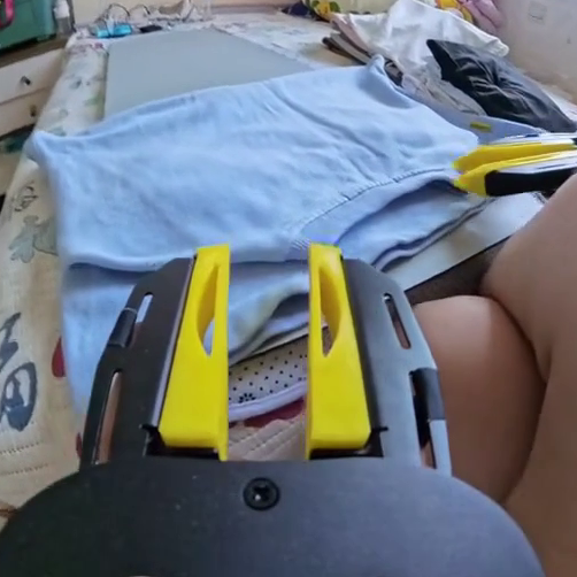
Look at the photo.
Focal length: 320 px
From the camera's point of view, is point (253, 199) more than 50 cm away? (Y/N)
N
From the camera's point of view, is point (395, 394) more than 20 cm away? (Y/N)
N
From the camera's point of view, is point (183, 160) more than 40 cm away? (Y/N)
N
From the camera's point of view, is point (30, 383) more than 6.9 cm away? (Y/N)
Y
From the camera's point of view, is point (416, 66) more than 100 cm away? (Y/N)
N
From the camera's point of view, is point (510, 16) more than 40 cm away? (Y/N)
Y
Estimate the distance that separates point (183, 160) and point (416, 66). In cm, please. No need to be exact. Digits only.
57
